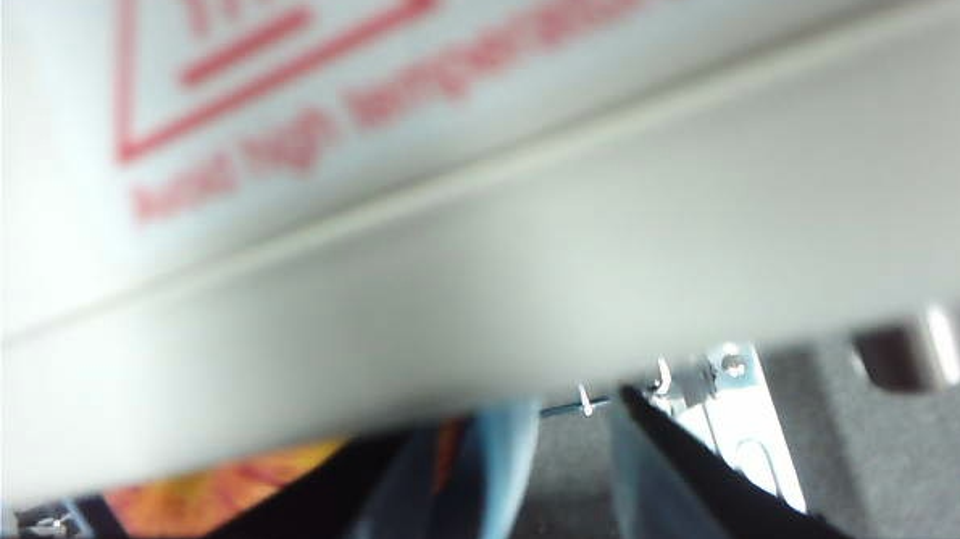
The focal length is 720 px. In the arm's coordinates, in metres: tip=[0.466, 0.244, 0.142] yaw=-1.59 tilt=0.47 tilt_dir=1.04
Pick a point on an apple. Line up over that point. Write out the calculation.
Apple: pixel (210, 497)
Spot straight below the gripper: (528, 401)
Gap right in the picture ≈ -0.050 m
Gap up in the picture ≈ -0.017 m
Picture right, in the arm's axes = (cos(yaw), sin(yaw)) = (cos(-1.59), sin(-1.59)) = (-0.019, -1.000)
Picture up, in the arm's axes = (-sin(yaw), cos(yaw)) = (1.000, -0.019)
Move = gap right × picture right + gap up × picture up = -0.050 × (-0.019, -1.000) + (-0.017) × (1.000, -0.019) = (-0.016, 0.050) m
New position = tip + move = (0.466, 0.244) + (-0.016, 0.050) = (0.450, 0.294) m
Length of the move = √((-0.016)² + 0.050²) = 0.052 m
Lined up before the move (within 0.02 m)? 0.052 ≥ 0.02, so no
